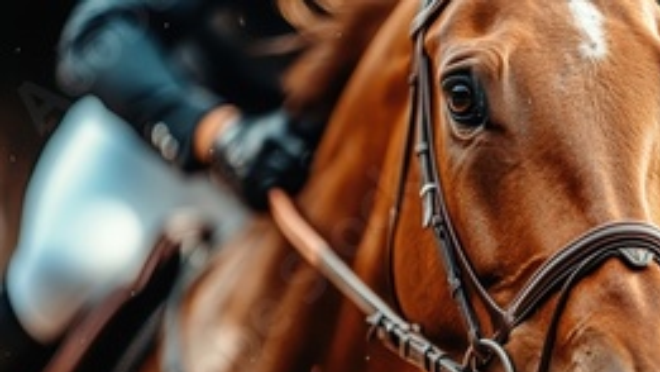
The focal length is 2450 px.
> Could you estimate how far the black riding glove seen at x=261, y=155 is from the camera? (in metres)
I'd estimate 2.320 metres.
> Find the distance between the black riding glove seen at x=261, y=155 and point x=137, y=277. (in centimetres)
Roughly 23.7 centimetres in a straight line.
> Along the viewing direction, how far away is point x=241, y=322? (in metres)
About 2.318 metres.
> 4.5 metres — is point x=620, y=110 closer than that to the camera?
yes
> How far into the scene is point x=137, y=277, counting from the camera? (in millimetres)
Around 2470 millimetres.
